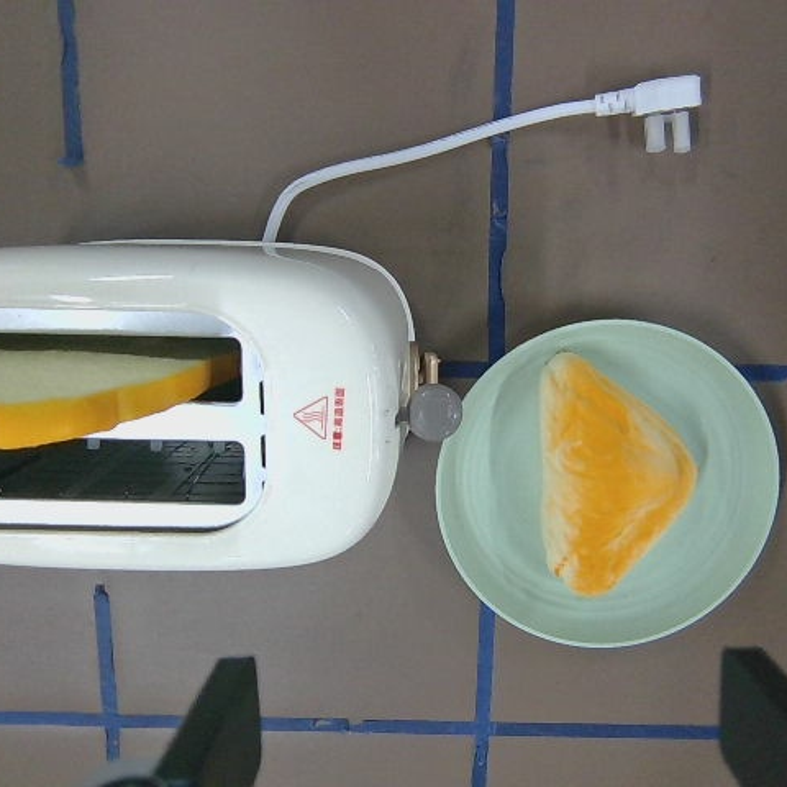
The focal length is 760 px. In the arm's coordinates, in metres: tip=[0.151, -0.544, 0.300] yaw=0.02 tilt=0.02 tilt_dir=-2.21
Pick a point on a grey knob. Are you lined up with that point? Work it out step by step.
Grey knob: pixel (433, 405)
Going straight down, the gripper lands at: (456, 431)
Gap right in the image ≈ -0.011 m
Gap up in the image ≈ 0.032 m
Image right, in the arm's axes = (cos(yaw), sin(yaw)) = (cos(0.02), sin(0.02)) = (1.000, 0.020)
Image up, in the arm's axes = (-sin(yaw), cos(yaw)) = (-0.020, 1.000)
Move = gap right × image right + gap up × image up = -0.011 × (1.000, 0.020) + 0.032 × (-0.020, 1.000) = (-0.012, 0.032) m
Goal = tip + move = (0.151, -0.544) + (-0.012, 0.032) = (0.139, -0.512) m
Length of the move = √((-0.012)² + 0.032²) = 0.034 m
Lined up (within 0.02 m)? 0.034 ≥ 0.02, so no
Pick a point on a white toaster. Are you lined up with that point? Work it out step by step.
White toaster: pixel (269, 471)
Going straight down, the gripper lands at: (456, 431)
Gap right in the image ≈ -0.077 m
Gap up in the image ≈ 0.011 m (measured in the arm's xy plane; from this camera angle, the point appears below the landing spot)
Image right, in the arm's axes = (cos(yaw), sin(yaw)) = (cos(0.02), sin(0.02)) = (1.000, 0.020)
Image up, in the arm's axes = (-sin(yaw), cos(yaw)) = (-0.020, 1.000)
Move = gap right × image right + gap up × image up = -0.077 × (1.000, 0.020) + 0.011 × (-0.020, 1.000) = (-0.077, 0.009) m
Goal = tip + move = (0.151, -0.544) + (-0.077, 0.009) = (0.074, -0.535) m
Length of the move = √((-0.077)² + 0.009²) = 0.078 m
Lined up (within 0.02 m)? 0.078 ≥ 0.02, so no
